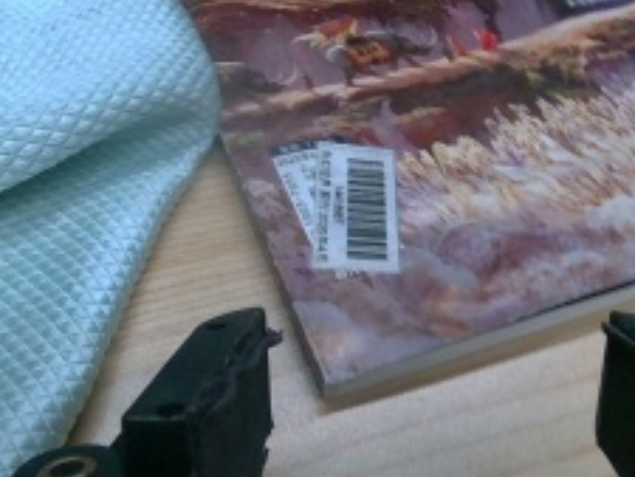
to get centred horizontally in the frame, the book needs to go left.
The side of the image the book must move toward to reach the white barcode sticker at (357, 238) is the left.
Vertical direction of the book from the white barcode sticker in the frame: up
